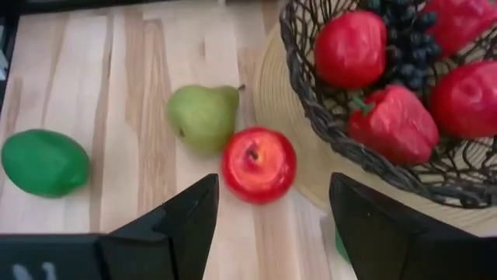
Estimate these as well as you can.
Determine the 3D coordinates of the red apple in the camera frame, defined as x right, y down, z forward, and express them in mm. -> 7, 22, 235
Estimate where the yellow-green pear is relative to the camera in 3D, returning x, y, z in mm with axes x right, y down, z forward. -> -46, -24, 250
